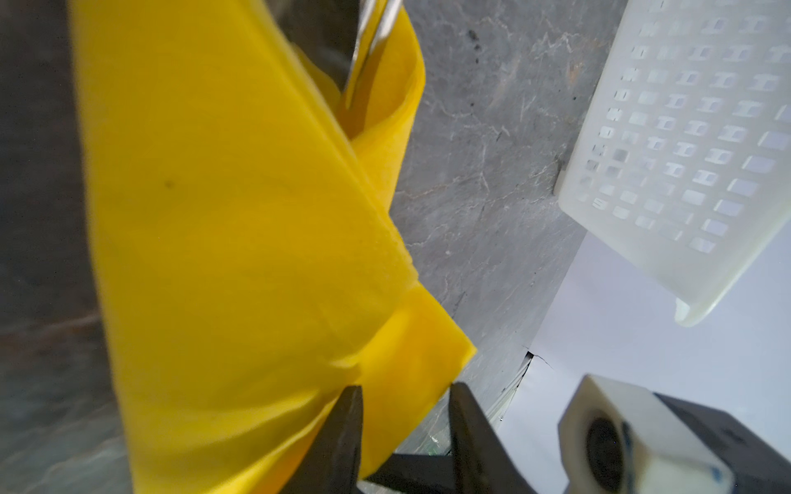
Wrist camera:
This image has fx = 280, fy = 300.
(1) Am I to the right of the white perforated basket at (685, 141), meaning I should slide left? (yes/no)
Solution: No
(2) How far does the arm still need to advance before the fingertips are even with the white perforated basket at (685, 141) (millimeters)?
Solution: 96
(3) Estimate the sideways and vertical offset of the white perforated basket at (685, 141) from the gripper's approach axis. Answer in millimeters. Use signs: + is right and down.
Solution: [159, -66]
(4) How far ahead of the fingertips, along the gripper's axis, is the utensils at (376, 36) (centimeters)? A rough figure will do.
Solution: 2
